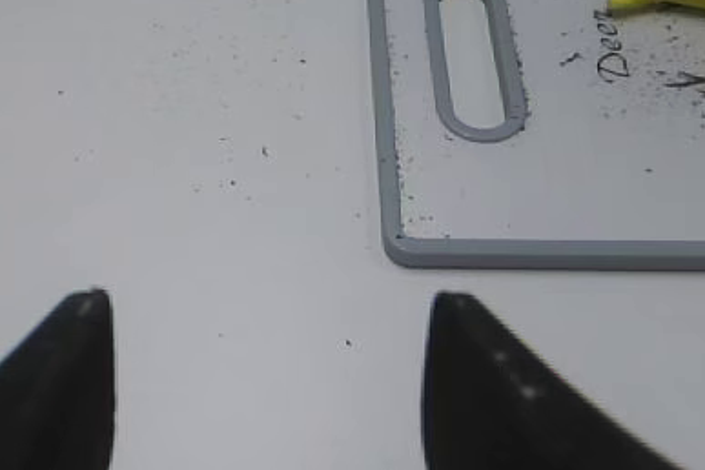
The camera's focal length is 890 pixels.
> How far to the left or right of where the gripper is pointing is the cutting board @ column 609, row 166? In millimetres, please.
right 149 millimetres
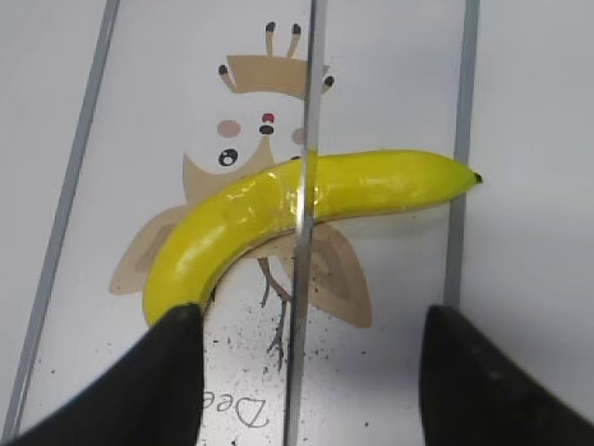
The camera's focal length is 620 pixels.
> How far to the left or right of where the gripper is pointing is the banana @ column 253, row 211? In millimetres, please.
left 27 millimetres
